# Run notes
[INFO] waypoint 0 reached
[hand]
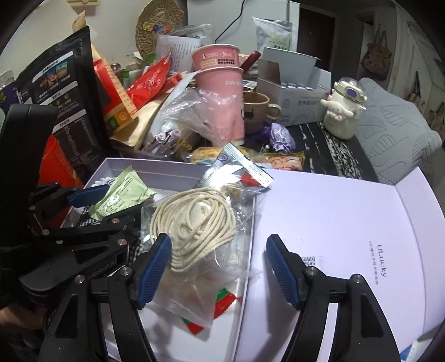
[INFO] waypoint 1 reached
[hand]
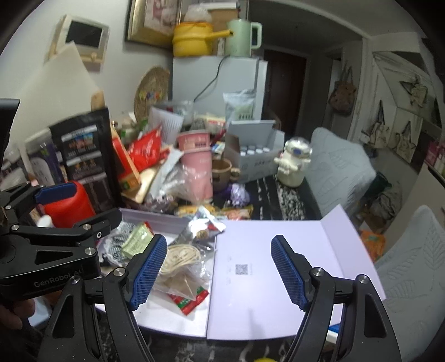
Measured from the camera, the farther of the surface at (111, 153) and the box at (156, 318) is the surface at (111, 153).
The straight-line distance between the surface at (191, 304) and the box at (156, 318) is 2.7 in.
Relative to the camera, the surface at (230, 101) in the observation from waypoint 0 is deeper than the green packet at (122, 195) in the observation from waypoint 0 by 2.1 in.
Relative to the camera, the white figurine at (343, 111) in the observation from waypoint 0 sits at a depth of 11.3 in.
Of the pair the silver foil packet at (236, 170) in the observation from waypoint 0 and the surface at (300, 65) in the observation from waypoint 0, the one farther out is the surface at (300, 65) in the observation from waypoint 0.
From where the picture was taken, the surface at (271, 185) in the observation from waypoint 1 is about 22.0 in away.
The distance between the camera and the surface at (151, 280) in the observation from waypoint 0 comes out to 3.0 in.
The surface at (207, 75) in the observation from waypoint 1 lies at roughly 29.6 in from the camera.
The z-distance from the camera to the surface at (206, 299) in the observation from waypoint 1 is 9.9 in.
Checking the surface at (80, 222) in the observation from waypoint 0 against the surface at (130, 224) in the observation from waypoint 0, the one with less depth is the surface at (130, 224) in the observation from waypoint 0.
